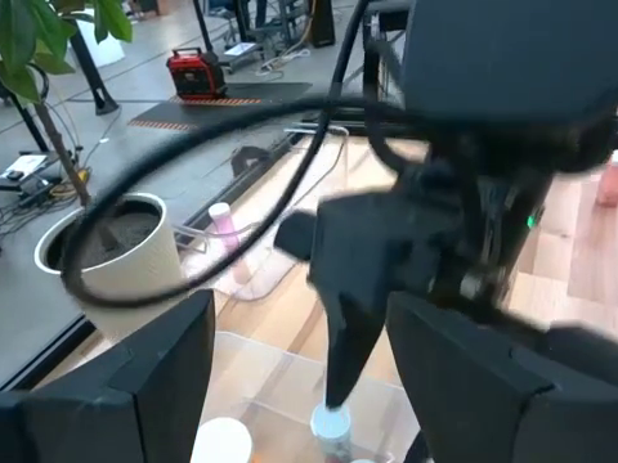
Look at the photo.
the white cap at 223,441 alignment move from the tool axis - left 3.8 cm / down 17.0 cm
the white cap at 223,441 forward distance from tips along the gripper's pointing direction - 11.8 cm
